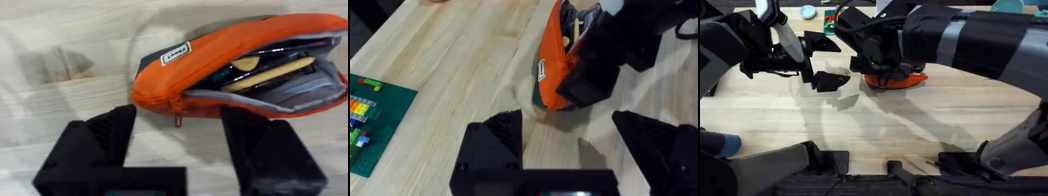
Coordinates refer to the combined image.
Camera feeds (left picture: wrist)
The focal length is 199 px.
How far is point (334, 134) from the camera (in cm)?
28.0
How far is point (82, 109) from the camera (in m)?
0.291
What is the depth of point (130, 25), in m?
0.258
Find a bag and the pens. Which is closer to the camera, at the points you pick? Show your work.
Bag: pixel (217, 65), depth ≈ 16.8 cm
Pens: pixel (272, 73), depth ≈ 22.4 cm
Comparison: 16.8 < 22.4
Closer to the camera: bag
